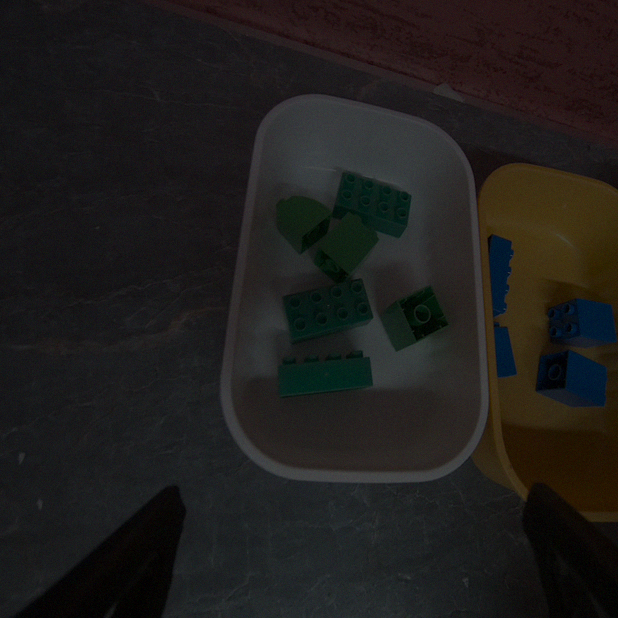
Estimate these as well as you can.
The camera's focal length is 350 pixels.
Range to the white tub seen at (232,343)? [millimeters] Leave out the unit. 196
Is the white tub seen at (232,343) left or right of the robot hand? left
